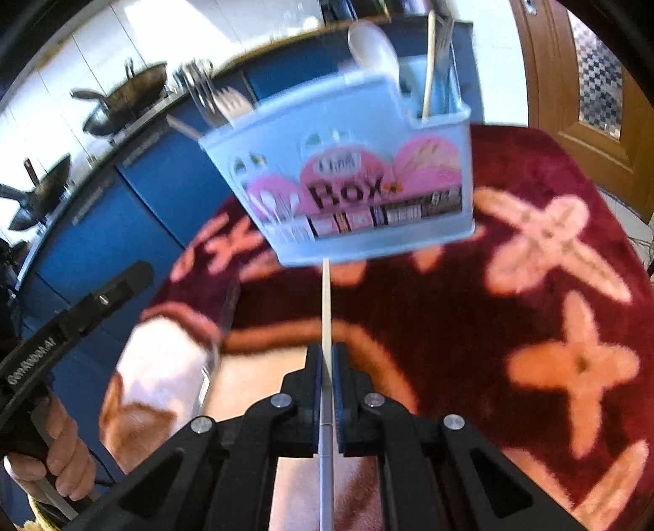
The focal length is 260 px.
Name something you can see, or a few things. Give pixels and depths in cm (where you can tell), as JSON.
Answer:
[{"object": "box", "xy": [349, 178], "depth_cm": 16.6}, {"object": "chopstick", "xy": [326, 304]}]

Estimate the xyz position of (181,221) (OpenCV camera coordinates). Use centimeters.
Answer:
(-37.4, -12.1, 58.8)

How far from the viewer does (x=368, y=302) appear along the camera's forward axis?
17.9cm

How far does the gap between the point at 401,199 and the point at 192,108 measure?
1.883 feet

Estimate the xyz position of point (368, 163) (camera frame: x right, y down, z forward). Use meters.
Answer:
(0.027, -0.066, 0.156)

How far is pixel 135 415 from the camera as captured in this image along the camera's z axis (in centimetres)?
17.4

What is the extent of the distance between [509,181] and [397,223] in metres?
0.154

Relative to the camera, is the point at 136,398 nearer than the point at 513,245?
No

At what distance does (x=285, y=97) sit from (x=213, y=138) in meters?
0.072

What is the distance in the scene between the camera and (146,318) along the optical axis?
270 millimetres

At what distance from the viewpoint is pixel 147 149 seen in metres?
0.451

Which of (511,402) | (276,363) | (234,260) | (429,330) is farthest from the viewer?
(234,260)

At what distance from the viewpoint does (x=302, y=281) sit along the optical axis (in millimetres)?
219

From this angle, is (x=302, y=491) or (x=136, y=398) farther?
(x=136, y=398)

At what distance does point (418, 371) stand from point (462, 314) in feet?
0.153

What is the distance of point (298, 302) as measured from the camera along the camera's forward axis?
202 millimetres

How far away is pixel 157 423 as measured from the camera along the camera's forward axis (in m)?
0.163

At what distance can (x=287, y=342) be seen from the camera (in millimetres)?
180
